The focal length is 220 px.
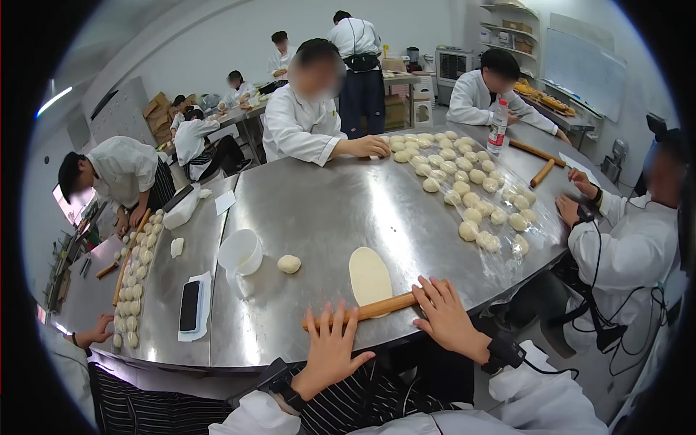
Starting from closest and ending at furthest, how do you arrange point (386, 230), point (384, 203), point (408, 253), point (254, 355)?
point (254, 355), point (408, 253), point (386, 230), point (384, 203)

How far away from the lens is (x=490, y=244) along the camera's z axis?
1.487 feet

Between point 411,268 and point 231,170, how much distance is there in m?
2.145

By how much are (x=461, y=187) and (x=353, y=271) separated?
1.282 ft

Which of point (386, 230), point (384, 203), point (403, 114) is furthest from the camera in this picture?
point (403, 114)

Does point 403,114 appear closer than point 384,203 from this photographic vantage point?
No

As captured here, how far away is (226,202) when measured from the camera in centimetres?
71.8

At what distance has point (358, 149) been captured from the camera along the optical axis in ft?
2.446

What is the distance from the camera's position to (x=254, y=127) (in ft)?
7.992

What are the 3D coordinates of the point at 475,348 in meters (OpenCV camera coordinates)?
(0.197, 0.212, 0.285)

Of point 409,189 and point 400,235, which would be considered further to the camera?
point 409,189

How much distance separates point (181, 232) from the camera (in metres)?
0.650

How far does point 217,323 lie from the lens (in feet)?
1.337

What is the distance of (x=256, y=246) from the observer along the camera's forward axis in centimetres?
47.0

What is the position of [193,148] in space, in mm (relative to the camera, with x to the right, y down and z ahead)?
(-1321, -582, 1368)

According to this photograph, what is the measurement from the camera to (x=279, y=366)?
0.283 m

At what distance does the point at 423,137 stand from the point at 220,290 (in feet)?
2.935

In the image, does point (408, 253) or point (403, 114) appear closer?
point (408, 253)

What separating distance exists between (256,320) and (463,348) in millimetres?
416

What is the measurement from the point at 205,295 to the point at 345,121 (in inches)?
68.96

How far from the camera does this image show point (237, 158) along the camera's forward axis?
1.983m

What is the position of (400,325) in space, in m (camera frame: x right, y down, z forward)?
(0.083, 0.198, 0.382)

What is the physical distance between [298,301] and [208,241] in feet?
1.333
